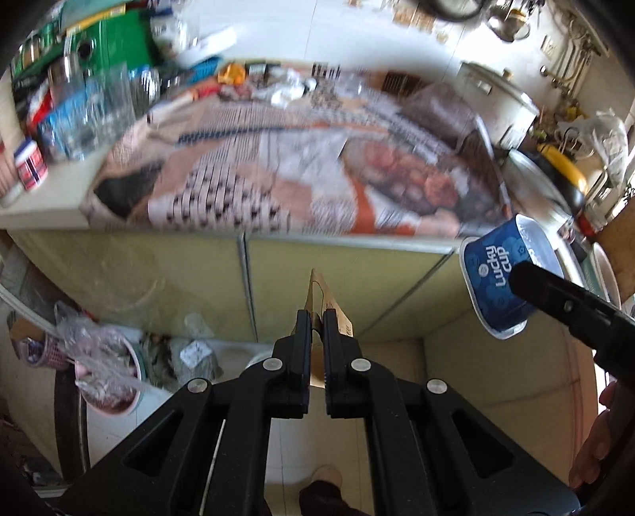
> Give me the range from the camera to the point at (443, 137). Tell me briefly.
The point at (443, 137) appears at a camera distance of 43.1 cm.
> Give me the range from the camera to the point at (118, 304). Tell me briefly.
The point at (118, 304) appears at a camera distance of 47.7 cm.
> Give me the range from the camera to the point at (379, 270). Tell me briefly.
The point at (379, 270) appears at a camera distance of 38.3 cm.
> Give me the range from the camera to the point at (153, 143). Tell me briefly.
The point at (153, 143) appears at a camera distance of 25.9 cm.
